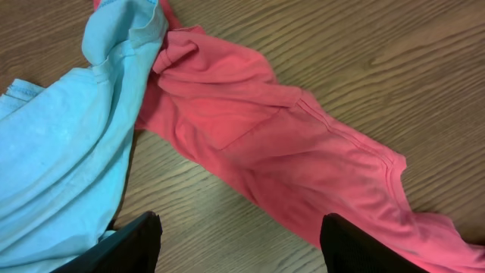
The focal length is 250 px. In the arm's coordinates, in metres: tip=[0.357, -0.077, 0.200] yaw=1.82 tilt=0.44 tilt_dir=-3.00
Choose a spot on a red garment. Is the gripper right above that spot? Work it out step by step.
Red garment: pixel (248, 125)
Going straight down, the gripper lands at: (232, 165)
Offset right in the image: about 0.019 m
Offset up in the image: about 0.049 m
Image right, in the arm's axes = (cos(yaw), sin(yaw)) = (cos(1.82), sin(1.82)) = (-0.247, 0.969)
Image up, in the arm's axes = (-sin(yaw), cos(yaw)) = (-0.969, -0.247)
Move = offset right * image right + offset up * image up = 0.019 * (-0.247, 0.969) + 0.049 * (-0.969, -0.247) = (-0.052, 0.006) m
New position = tip + move = (0.357, -0.077) + (-0.052, 0.006) = (0.305, -0.071) m
Distance to move = sqrt((-0.052)^2 + 0.006^2) = 0.052 m
Lined up (within 0.02 m)? 0.052 >= 0.02, so no
